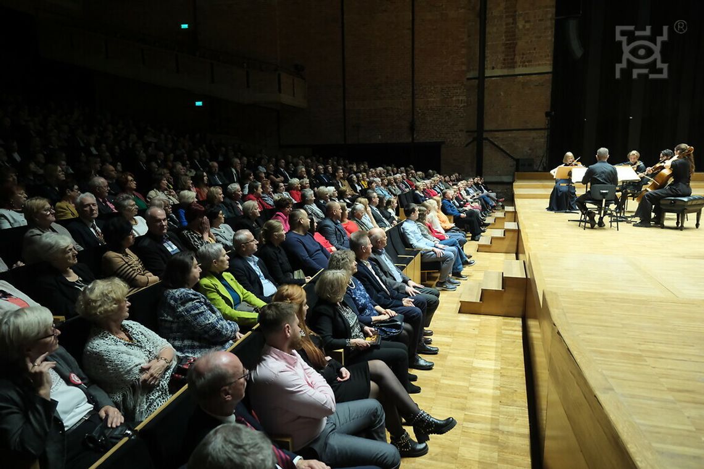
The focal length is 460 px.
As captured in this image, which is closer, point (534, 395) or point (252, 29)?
point (534, 395)

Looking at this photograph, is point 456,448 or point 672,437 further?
point 456,448

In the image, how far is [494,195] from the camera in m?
12.1

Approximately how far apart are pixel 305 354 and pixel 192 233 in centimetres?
183

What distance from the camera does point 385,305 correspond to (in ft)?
11.3

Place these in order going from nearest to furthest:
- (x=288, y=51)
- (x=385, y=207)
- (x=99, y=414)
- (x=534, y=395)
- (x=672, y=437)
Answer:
(x=672, y=437) → (x=99, y=414) → (x=534, y=395) → (x=385, y=207) → (x=288, y=51)

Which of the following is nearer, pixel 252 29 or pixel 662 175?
pixel 662 175

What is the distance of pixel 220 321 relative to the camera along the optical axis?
92.5 inches

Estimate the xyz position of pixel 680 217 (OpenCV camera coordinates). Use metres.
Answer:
(4.01, -0.21, 5.57)

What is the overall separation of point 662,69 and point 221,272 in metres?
13.4

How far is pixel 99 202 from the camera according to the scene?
4680 mm

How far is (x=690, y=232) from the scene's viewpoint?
5.35 m

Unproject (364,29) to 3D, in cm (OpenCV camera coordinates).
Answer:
(37, -603, 1347)

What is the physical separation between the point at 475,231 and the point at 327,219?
183 inches

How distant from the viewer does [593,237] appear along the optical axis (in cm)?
521

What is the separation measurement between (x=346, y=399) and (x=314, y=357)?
273 mm

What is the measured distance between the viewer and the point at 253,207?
4695 mm

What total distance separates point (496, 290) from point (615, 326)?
2343 mm

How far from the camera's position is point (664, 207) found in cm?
550

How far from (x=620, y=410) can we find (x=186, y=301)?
6.17 ft

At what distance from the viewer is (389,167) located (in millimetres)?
11867

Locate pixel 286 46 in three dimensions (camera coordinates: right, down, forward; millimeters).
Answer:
(-1991, -5737, 13953)

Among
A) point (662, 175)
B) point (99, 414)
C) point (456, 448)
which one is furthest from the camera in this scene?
point (662, 175)
